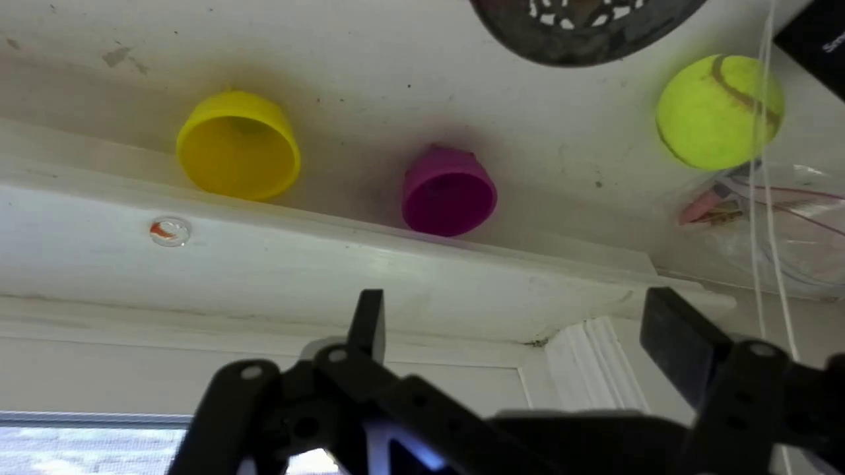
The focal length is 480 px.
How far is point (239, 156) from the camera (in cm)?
26.7
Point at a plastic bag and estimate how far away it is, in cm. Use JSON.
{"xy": [791, 224], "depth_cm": 33.6}
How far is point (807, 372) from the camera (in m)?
0.116
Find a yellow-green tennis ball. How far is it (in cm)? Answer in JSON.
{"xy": [722, 122], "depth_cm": 25.2}
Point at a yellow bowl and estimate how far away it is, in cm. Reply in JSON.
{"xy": [237, 145], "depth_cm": 26.7}
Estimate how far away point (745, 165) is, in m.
0.357
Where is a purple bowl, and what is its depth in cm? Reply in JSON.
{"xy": [449, 190], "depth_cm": 32.2}
